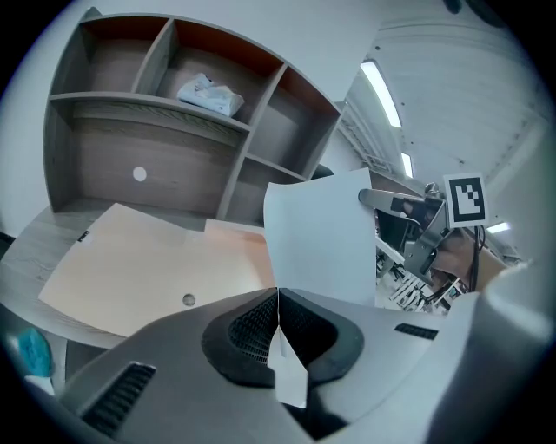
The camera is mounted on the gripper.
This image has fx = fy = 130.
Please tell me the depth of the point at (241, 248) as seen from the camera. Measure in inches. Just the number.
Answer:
16.1
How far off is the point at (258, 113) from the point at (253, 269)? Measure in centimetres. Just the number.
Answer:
41.9
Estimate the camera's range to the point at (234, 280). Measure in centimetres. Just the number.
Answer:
30.4
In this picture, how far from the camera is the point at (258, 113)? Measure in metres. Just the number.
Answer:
0.271
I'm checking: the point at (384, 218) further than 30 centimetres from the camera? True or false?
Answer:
False.
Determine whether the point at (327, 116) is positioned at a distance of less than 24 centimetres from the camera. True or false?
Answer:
False.
